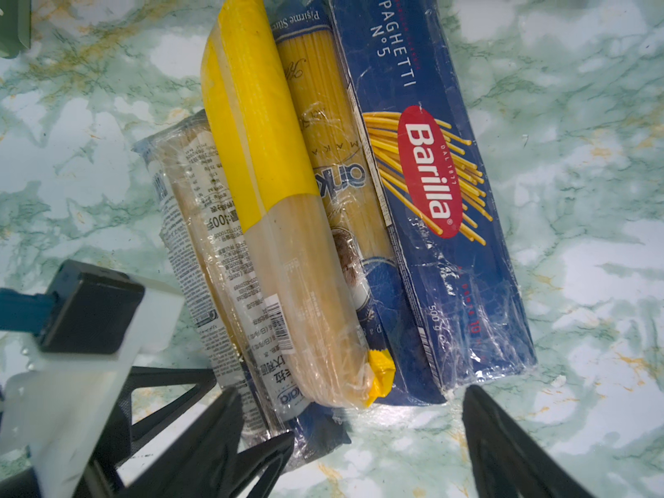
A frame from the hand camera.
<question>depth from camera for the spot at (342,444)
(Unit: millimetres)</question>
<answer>~216 millimetres</answer>
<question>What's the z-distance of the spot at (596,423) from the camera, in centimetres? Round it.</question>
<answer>~19 centimetres</answer>
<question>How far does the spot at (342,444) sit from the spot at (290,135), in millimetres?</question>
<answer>~212 millimetres</answer>
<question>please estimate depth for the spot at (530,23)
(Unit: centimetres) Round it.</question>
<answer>~19 centimetres</answer>
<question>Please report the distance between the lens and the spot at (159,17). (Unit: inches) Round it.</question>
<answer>~10 inches</answer>
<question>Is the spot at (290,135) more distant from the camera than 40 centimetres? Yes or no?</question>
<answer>no</answer>
